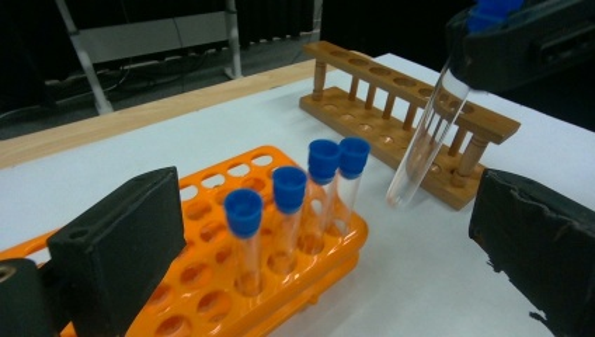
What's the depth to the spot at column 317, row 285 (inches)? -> approx. 7.8 in
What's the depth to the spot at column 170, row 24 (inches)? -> approx. 60.7 in
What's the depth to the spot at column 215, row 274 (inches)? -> approx. 6.9 in
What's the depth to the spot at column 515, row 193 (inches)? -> approx. 2.9 in
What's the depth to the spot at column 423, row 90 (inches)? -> approx. 11.4 in
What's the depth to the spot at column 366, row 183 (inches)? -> approx. 12.2 in
